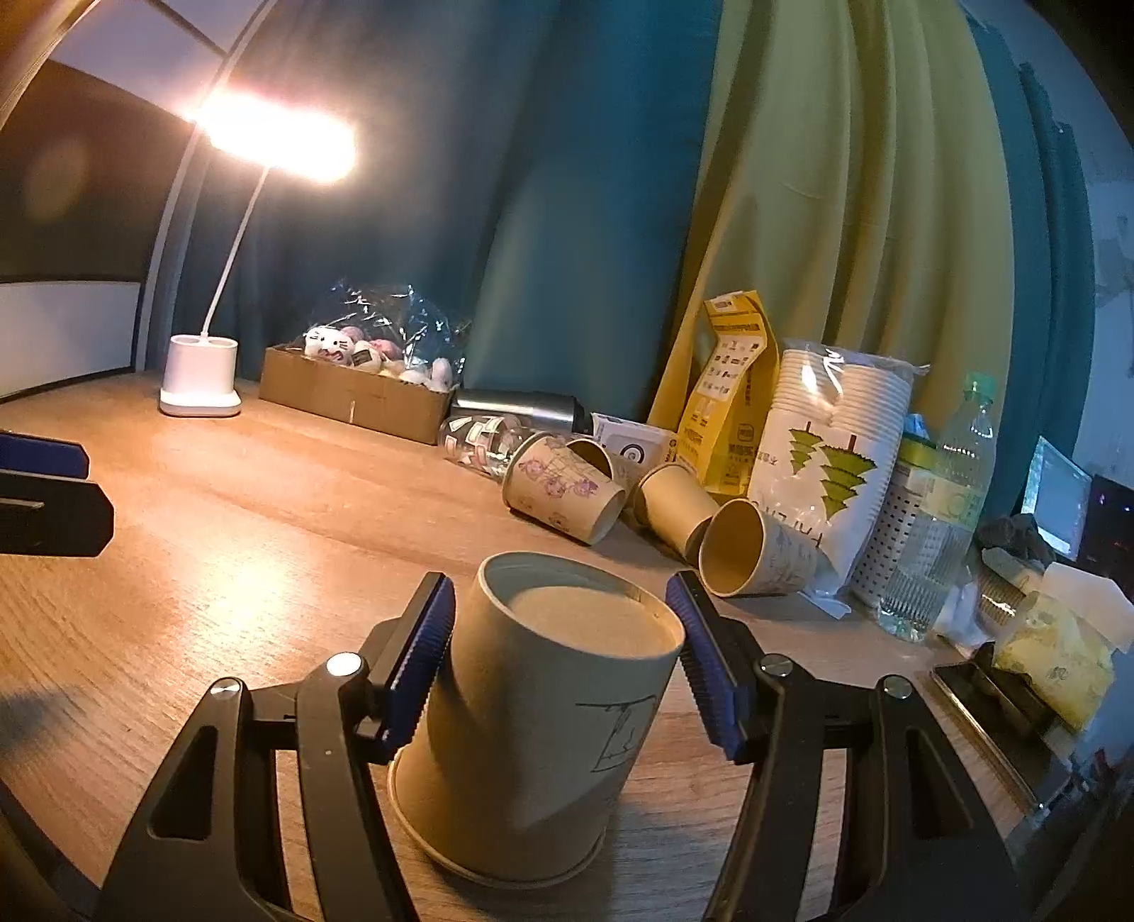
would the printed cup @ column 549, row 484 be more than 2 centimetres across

Yep

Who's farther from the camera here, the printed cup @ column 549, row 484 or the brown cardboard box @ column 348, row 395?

The brown cardboard box

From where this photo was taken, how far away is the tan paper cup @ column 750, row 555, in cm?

30.7 centimetres

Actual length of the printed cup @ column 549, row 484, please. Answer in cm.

9.6 centimetres

